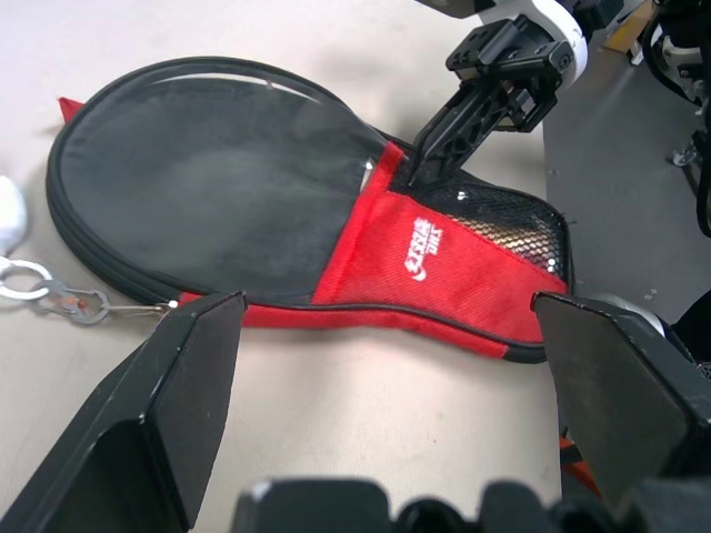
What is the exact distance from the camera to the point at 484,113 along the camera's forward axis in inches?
9.45

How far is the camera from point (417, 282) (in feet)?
0.679

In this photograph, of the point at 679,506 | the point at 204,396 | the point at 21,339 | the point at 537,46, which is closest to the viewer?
the point at 679,506

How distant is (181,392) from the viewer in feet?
0.219

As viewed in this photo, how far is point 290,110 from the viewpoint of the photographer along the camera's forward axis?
278mm

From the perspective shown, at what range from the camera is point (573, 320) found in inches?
3.49

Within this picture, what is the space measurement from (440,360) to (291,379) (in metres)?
0.072

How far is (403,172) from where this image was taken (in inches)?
9.83

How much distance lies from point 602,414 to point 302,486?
0.057 metres

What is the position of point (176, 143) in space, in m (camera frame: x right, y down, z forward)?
(-0.099, -0.070, 0.238)

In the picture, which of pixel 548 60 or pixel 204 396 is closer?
pixel 204 396

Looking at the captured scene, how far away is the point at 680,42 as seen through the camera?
26.9cm

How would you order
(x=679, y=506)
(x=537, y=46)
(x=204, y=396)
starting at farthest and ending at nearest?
(x=537, y=46) → (x=204, y=396) → (x=679, y=506)

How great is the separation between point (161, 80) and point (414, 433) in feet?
0.812

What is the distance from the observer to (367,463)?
17.9cm

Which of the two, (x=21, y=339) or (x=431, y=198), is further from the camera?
(x=431, y=198)

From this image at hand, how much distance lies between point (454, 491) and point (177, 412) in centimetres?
14.9

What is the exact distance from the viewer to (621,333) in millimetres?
73

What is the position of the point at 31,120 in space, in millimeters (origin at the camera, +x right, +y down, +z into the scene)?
(-195, -90, 258)

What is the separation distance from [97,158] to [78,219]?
42 millimetres

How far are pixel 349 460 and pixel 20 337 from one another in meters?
0.146

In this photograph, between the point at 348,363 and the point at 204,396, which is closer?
the point at 204,396

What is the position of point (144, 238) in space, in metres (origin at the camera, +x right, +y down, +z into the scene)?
(-0.095, -0.015, 0.196)
